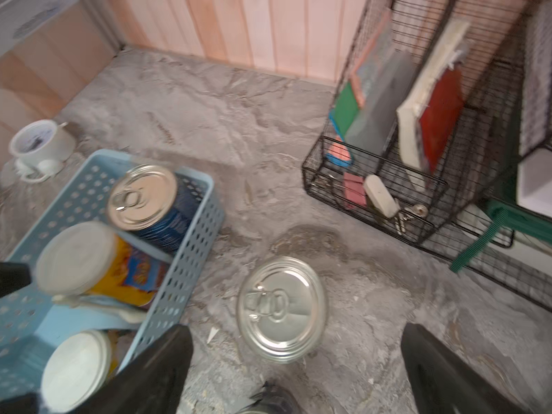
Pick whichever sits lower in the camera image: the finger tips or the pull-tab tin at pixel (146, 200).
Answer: The finger tips
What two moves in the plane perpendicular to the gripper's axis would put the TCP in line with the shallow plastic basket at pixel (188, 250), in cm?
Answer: 14.4 centimeters to the left / 9.3 centimeters down
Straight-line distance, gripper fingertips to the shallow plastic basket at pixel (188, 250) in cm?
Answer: 24.6 centimeters
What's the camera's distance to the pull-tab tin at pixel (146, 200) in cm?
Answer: 28.3 centimeters
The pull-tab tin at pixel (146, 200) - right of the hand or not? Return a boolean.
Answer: False
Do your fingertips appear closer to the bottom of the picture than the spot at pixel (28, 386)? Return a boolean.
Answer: False
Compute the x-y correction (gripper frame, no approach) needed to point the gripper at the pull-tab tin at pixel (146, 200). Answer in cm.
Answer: 19.1 centimeters to the left / 3.4 centimeters down
